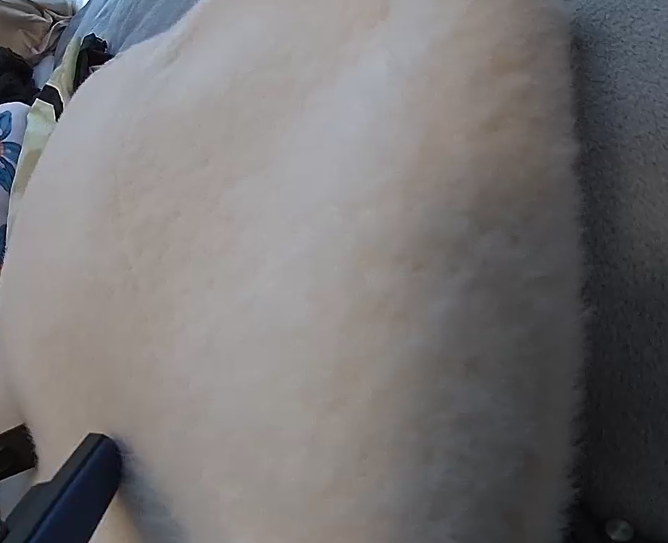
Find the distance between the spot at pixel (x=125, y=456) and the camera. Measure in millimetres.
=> 95mm
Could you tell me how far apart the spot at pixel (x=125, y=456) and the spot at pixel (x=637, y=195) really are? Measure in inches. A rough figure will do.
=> 5in
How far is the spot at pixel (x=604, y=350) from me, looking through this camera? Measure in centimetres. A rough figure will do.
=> 7cm
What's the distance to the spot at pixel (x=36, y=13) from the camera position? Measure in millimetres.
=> 963mm
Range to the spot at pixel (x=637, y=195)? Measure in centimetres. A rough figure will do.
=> 8cm
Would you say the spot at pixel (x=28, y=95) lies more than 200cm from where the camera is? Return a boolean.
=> false
